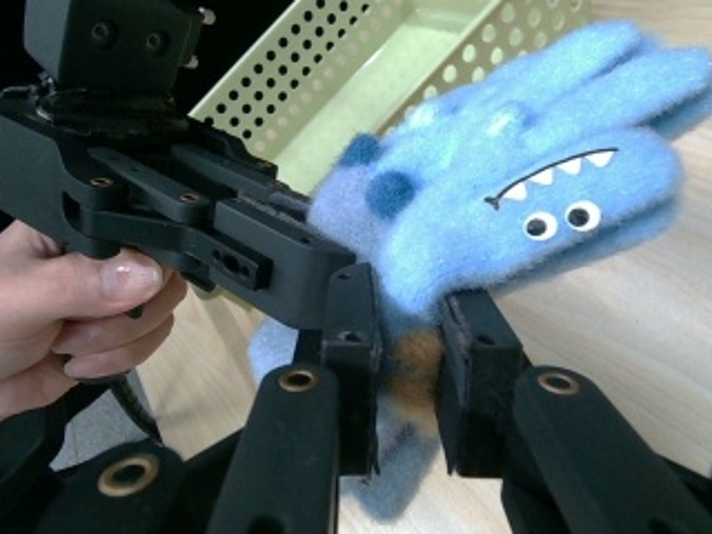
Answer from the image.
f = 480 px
The distance between the lens and the glove seen at <537, 190> is 8.6cm.
The Euclidean distance from the glove seen at <537, 190> to point <199, 352> measures 32.9cm.
Point <650, 145> is at a depth of 8.1cm.
The estimated depth of point <199, 352> from the camera is 36.7cm.
Point <579, 43> is at a depth of 9.7cm.
Of point <234, 392> and point <403, 428>, the one nearer the lens is point <403, 428>.
Point <245, 141> sits 42.3cm from the camera.
